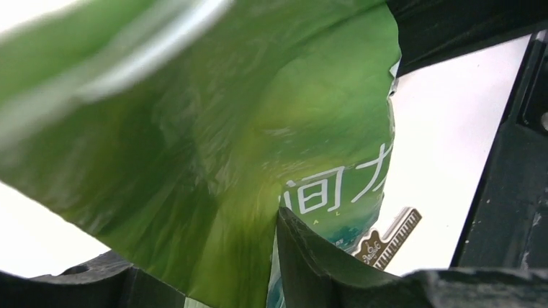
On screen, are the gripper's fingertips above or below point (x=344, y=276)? Above.
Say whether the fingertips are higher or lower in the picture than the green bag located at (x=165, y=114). Lower.
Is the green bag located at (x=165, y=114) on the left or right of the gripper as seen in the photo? Left.
